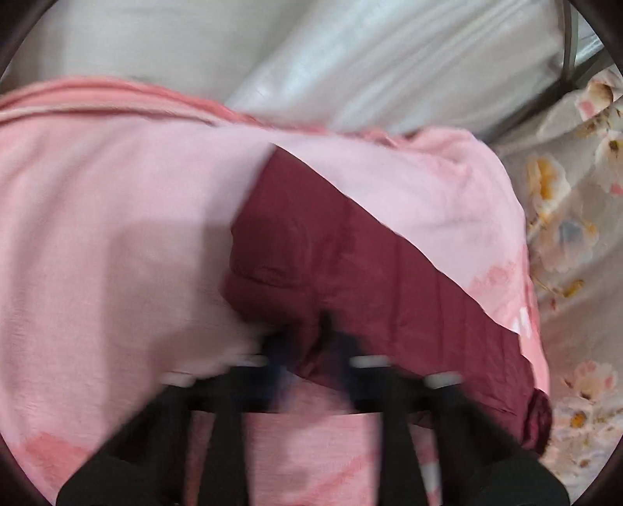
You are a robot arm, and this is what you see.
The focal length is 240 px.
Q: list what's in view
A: A folded maroon fabric item, pink cloth, a pale floral fabric, a shiny silvery-white sheet and a black gripper.
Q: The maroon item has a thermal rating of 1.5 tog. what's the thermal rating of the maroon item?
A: The maroon item is rated at 1.5 tog.
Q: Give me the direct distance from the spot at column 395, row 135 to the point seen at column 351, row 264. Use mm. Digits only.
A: 251
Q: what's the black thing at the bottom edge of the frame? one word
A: Gripper
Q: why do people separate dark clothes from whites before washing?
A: Dark dyes can bleed in the wash and stain the whites.
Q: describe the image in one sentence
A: A black gripper is positioned over a folded maroon fabric item lying on pink cloth, with floral fabric to the right and a shiny pale sheet behind.
